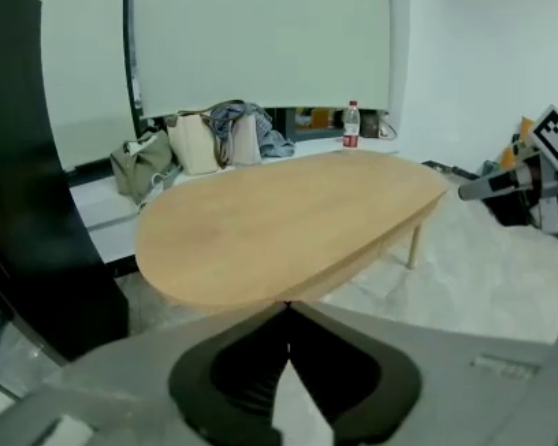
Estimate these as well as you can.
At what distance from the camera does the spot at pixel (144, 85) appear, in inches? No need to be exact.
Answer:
approx. 28 inches
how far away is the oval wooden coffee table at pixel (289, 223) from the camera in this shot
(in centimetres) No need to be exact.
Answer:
approx. 40 centimetres
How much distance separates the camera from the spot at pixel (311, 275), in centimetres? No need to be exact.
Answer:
approx. 29 centimetres
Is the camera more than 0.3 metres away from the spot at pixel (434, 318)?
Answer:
yes
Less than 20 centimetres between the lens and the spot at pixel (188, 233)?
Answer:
no
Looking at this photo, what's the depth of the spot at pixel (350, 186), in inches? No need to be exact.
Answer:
approx. 21 inches
